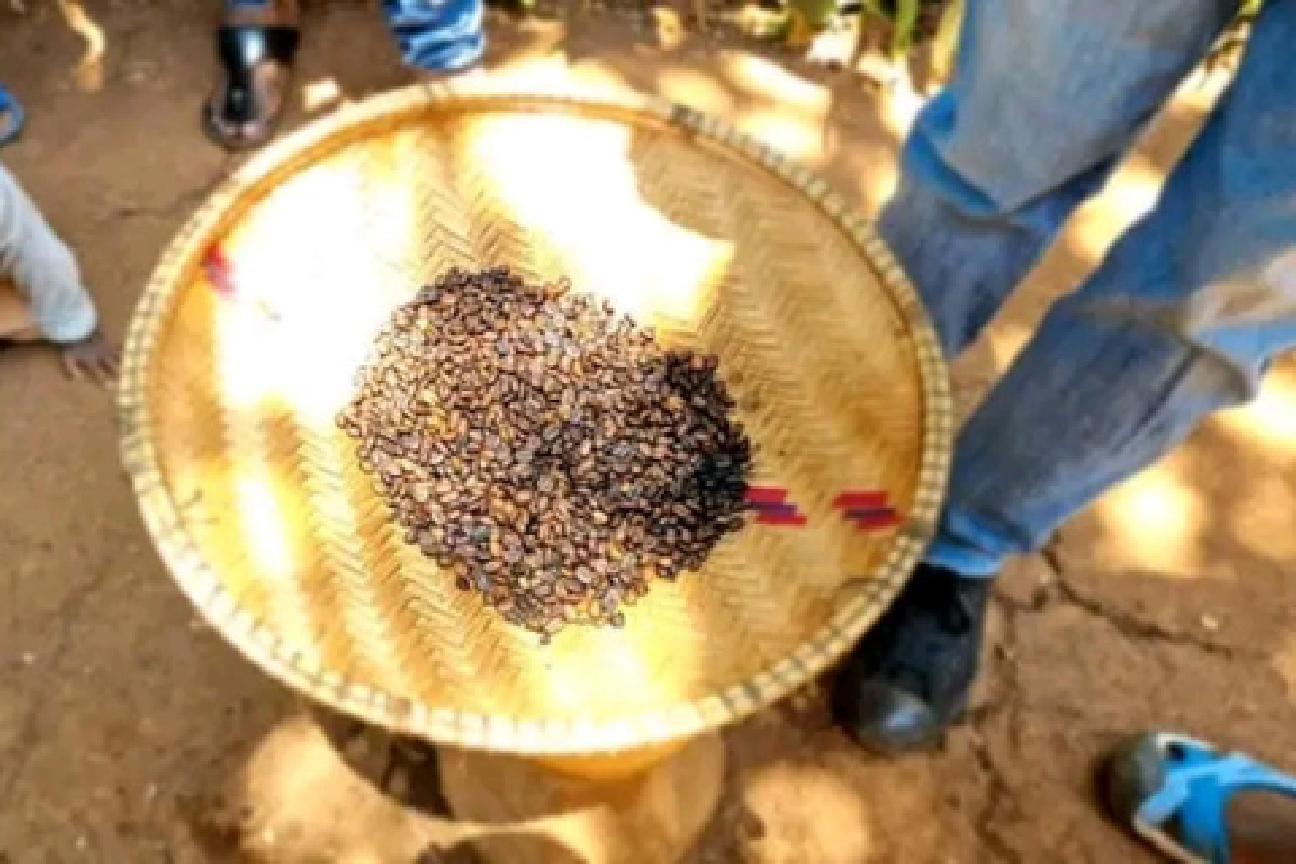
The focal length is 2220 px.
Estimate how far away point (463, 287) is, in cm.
163.5
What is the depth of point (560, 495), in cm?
155.5
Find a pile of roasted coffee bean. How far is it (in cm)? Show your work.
Position in the image: (544, 446)
Endpoints: (376, 355), (716, 538)
Size in the image = sqrt((716 - 376)^2 + (538 - 355)^2) = 386 px
True size: about 27.5 cm
Distance = focal length * true size / size in the image = 2220 * 27.5 / 386 = 158.2 cm
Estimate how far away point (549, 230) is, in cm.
168.4
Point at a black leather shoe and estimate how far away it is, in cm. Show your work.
Position in the image: (913, 665)
Endpoints: (865, 746), (967, 579)
Size in the image = sqrt((967 - 865)^2 + (746 - 579)^2) = 196 px
True size: about 16.4 cm
Distance = focal length * true size / size in the image = 2220 * 16.4 / 196 = 185.8 cm
